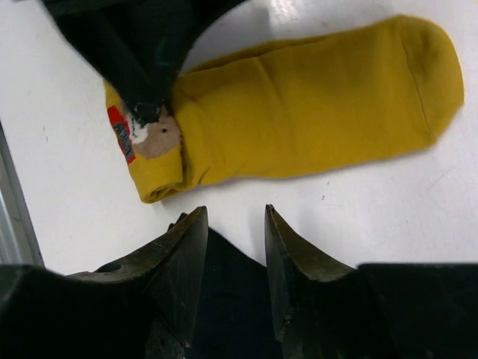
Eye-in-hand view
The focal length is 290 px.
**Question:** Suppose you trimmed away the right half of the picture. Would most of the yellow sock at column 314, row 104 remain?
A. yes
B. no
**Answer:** B

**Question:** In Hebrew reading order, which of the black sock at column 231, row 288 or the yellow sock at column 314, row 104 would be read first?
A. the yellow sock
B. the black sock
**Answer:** A

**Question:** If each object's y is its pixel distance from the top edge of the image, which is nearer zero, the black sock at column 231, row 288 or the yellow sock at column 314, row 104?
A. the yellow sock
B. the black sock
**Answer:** A

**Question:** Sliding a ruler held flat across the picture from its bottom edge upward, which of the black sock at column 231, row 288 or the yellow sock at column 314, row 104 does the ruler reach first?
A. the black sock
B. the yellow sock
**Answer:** A

